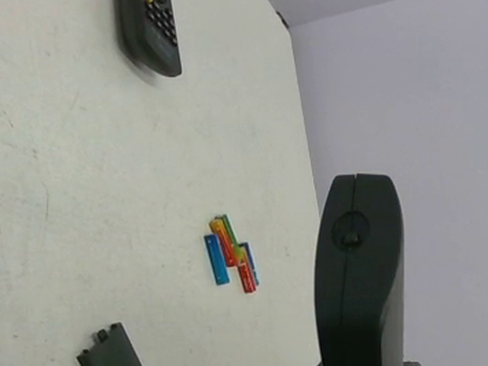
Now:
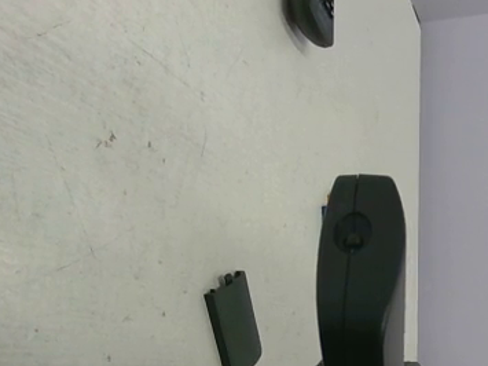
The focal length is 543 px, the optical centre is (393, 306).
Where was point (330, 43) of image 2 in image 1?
[178, 71]
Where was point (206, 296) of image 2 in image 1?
[80, 358]
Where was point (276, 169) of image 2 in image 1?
[142, 210]
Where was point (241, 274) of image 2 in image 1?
[117, 326]
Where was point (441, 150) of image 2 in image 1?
[332, 152]
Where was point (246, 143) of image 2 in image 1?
[100, 191]
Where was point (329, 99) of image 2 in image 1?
[193, 126]
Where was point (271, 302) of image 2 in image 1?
[161, 345]
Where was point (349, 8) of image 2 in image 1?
[201, 29]
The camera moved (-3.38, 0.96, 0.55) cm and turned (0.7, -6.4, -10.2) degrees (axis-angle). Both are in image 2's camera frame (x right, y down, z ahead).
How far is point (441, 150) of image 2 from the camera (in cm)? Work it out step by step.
In image 1: (332, 152)
Lens distortion: small
Without the rotation = (332, 152) rotated by (-0.7, 6.4, 10.2) degrees = (420, 157)
Shift in x = 420 - 441 = -21 px
Pixels from centre = 420 - 393 = 27 px
Depth = (focal length * move right - pixels from centre * move ahead) / shift = (543 * (-3.38) - 27 * 0.55) / (-21) = (-1835.34 - 14.85) / (-21) = -1850.19 / (-21) = 88.1 cm
